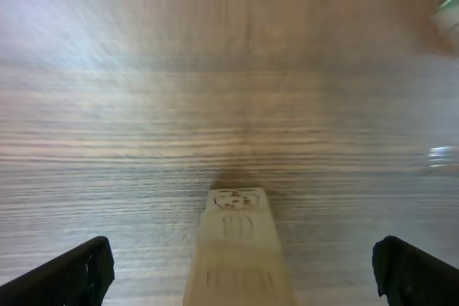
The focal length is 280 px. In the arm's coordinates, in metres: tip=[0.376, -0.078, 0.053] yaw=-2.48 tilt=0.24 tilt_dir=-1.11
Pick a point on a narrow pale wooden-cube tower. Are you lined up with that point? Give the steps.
Narrow pale wooden-cube tower: pixel (237, 246)
Where the gripper would land: (245, 251)
Error right in the picture ≈ -0.003 m
Error up in the picture ≈ 0.000 m
Picture right, in the arm's axes = (cos(yaw), sin(yaw)) = (cos(-2.48), sin(-2.48)) = (-0.789, -0.614)
Picture up, in the arm's axes = (-sin(yaw), cos(yaw)) = (0.614, -0.789)
Move = error right · picture right + error up · picture up = -0.003 · (-0.789, -0.614) + 0.000 · (0.614, -0.789) = (0.002, 0.002) m
Target = tip + move = (0.376, -0.078) + (0.002, 0.002) = (0.378, -0.076) m
Distance to move = √(0.002² + 0.002²) = 0.003 m
Lined up (within 0.02 m)? 0.003 < 0.02, so yes
